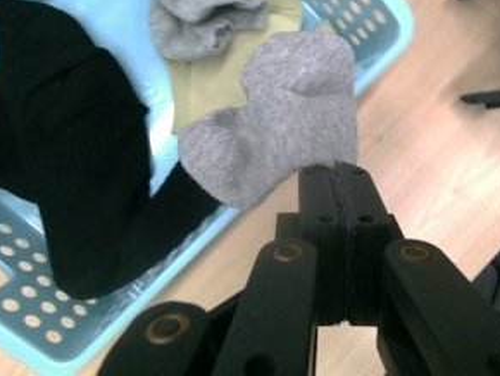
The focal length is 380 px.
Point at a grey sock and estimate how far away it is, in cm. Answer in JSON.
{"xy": [202, 9], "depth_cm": 24.2}
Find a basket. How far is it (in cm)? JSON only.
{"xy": [52, 328], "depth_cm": 22.5}
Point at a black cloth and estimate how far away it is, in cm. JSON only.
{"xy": [52, 145], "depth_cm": 25.9}
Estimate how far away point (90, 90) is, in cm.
25.5
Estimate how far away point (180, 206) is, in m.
0.270
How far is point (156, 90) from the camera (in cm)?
27.9
